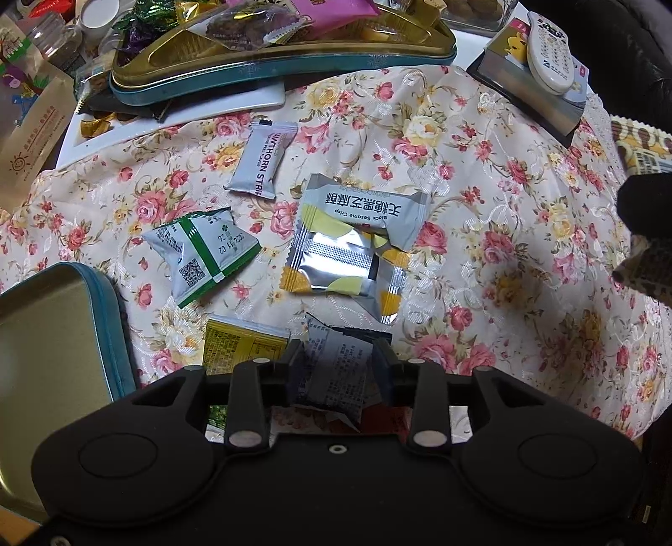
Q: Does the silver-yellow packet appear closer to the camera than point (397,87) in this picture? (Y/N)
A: Y
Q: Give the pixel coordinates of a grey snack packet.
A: (333,369)
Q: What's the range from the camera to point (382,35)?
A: approx. 8.2in
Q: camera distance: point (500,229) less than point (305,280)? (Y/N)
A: N
